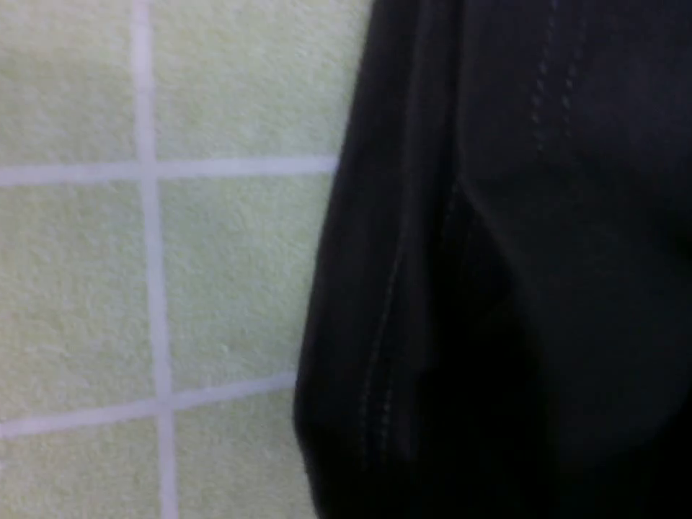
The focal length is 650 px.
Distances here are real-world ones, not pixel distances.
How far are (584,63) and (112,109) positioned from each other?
7.3cm

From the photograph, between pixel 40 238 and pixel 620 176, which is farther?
pixel 620 176

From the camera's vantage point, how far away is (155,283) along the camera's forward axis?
99 mm

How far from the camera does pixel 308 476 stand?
116mm

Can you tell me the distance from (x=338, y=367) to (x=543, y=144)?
0.162 ft

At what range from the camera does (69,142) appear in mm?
90

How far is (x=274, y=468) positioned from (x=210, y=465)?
12 mm

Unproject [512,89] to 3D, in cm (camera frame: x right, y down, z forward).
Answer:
(2.6, -2.6, 10.3)

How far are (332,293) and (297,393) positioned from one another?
0.064 feet

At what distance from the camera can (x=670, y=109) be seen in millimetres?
115

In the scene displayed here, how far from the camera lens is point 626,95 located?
11.1 cm

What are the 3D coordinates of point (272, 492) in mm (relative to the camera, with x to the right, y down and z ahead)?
(-13, 43, 119)

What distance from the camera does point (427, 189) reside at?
0.102m

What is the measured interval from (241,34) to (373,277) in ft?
0.137

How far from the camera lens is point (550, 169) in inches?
4.29

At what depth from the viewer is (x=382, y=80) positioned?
0.100 metres

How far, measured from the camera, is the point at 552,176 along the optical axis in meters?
0.109

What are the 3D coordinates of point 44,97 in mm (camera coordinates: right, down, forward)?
(-41, -22, 87)
